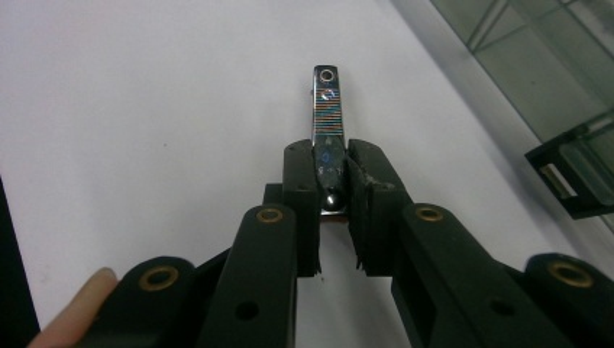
the small shiny metal bar located at 327,102 depth (from camera) - 4.2 in.
the point at 168,131 distance from lens - 5.1 in.
camera range to the point at 333,164 - 3.9 in.
nearest to cam (the point at 329,52|the point at 566,189) - The point at 566,189.
